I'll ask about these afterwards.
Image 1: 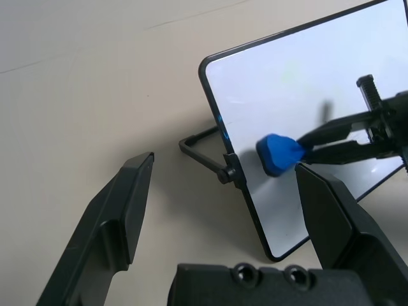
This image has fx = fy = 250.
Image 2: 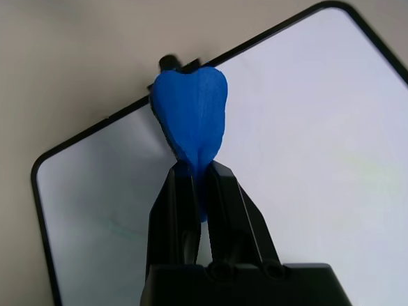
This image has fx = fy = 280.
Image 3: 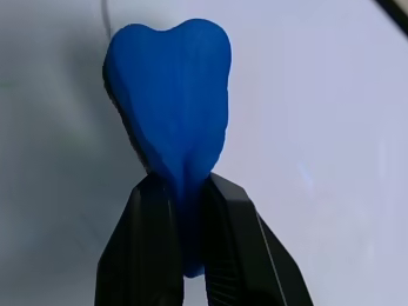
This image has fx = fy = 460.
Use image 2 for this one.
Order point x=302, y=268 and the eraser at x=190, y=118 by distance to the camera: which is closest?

Point x=302, y=268.

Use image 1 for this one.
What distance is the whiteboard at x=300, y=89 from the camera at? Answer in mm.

244 millimetres.

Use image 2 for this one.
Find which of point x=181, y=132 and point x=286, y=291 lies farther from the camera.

Point x=181, y=132.

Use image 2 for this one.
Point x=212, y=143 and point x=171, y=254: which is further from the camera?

Point x=212, y=143.

